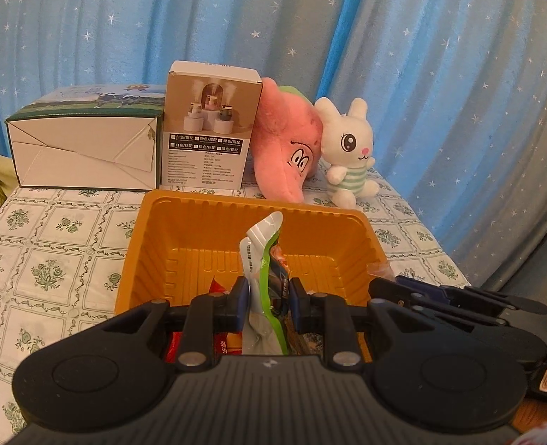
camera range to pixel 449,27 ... 0.45 m
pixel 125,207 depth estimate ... 0.34 m
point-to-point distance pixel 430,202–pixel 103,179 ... 0.91 m
